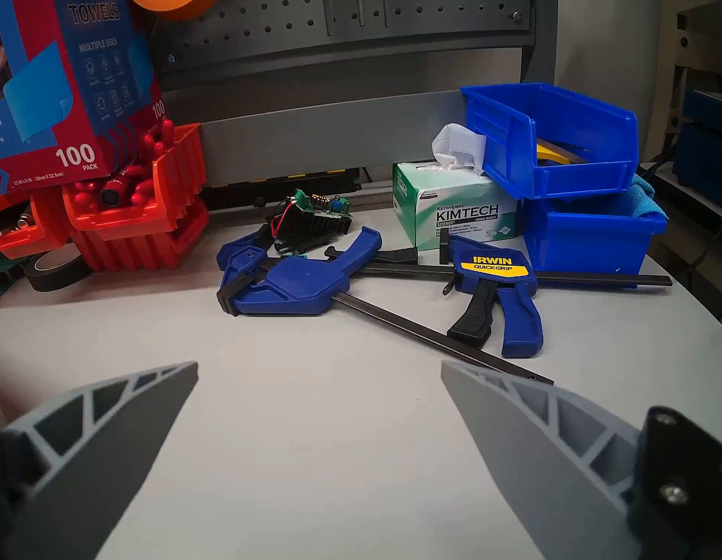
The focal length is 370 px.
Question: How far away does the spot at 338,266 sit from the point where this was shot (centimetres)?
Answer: Close to 36.5 centimetres.

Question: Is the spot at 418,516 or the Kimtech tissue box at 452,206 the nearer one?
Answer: The spot at 418,516 is closer.

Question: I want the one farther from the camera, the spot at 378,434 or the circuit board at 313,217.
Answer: That's the circuit board at 313,217.

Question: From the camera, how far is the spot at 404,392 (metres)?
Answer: Approximately 0.271 metres.

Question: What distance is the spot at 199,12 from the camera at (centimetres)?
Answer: Close to 34.5 centimetres.

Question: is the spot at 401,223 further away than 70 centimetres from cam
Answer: No.

